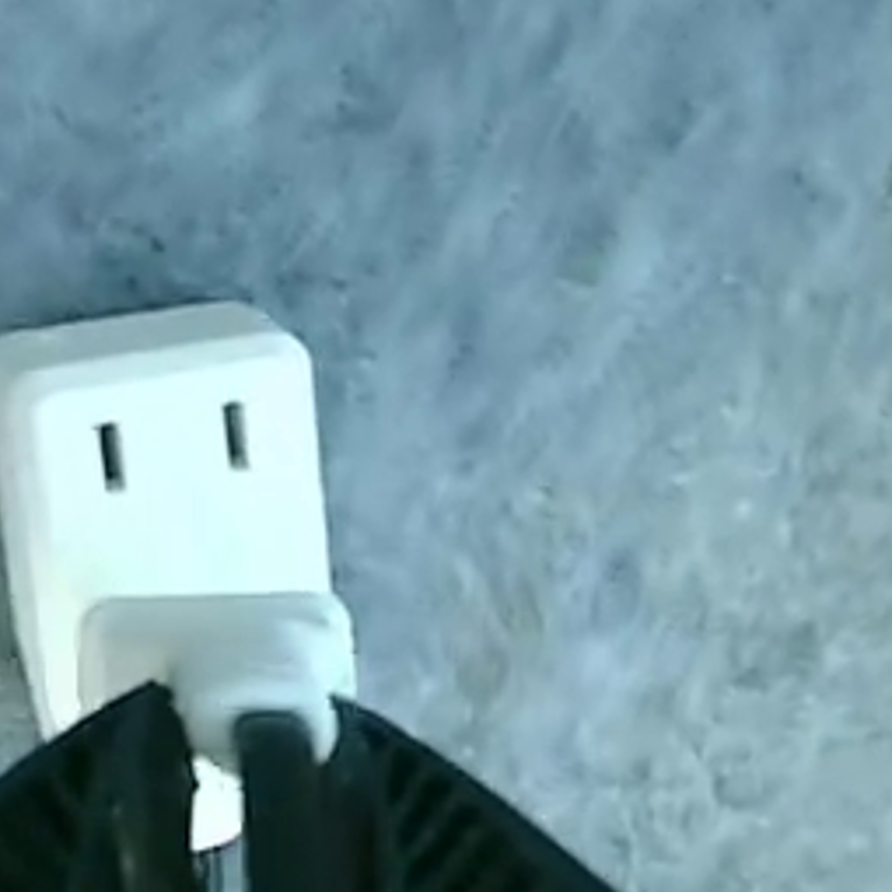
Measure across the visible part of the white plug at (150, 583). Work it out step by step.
Real size ≈ 3.1 cm
Edge pixels: (15, 604), (326, 558)
Apparent size = sqrt((326 - 15)^2 + (604 - 558)^2) = 314 px
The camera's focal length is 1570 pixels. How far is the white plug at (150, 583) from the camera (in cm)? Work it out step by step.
Depth = focal length * real size / apparent size = 1570 * 3.1 / 314 = 15.5 cm
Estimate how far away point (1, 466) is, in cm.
15.3
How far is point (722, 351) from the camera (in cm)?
18.6
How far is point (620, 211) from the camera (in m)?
0.18
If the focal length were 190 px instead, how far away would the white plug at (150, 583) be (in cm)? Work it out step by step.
Depth = focal length * real size / apparent size = 190 * 3.1 / 314 = 1.9 cm
